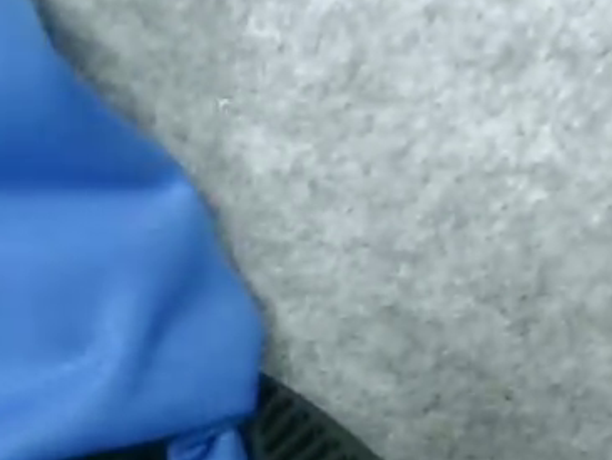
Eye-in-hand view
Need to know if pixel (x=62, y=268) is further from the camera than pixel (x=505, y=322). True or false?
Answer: false
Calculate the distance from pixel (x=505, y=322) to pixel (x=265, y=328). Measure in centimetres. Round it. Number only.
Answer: 4
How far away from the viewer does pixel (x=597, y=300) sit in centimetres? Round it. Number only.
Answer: 12
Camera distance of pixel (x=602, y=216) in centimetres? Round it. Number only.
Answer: 11
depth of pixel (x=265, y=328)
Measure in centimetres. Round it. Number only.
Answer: 11
